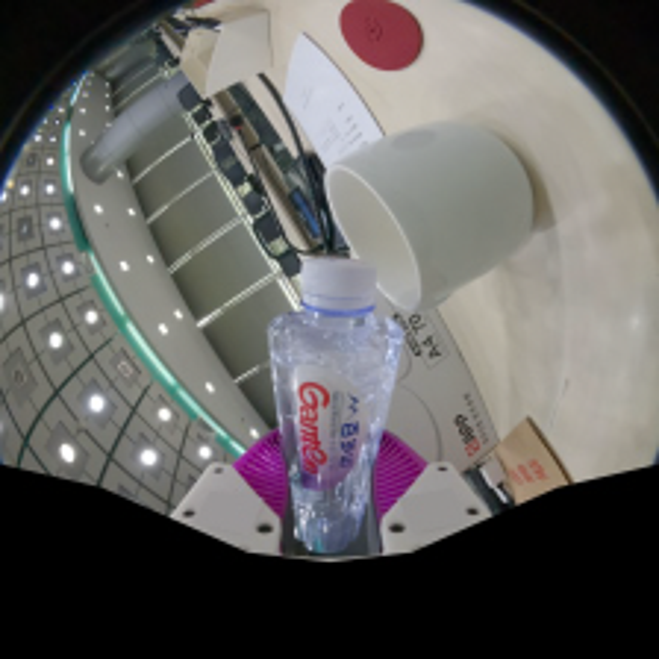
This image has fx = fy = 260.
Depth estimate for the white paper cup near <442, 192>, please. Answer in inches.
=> 3.2 in
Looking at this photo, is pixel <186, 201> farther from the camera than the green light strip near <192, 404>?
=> yes
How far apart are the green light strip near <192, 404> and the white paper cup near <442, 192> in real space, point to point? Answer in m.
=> 3.901 m
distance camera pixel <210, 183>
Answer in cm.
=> 428.0 cm
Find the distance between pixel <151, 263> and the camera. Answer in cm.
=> 383.9 cm
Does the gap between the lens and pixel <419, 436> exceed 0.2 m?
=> yes
